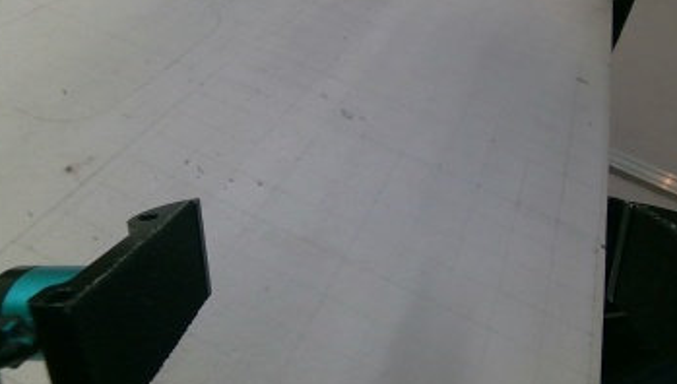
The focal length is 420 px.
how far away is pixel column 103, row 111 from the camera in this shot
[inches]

Roughly 9.2 in.

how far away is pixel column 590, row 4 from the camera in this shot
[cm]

Roughly 41.3 cm.

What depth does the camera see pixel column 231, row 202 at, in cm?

Roughly 20.7 cm.

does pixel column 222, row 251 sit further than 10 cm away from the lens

Yes.

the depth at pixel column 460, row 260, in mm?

Roughly 201 mm.

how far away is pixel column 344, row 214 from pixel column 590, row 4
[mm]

Roughly 383 mm.

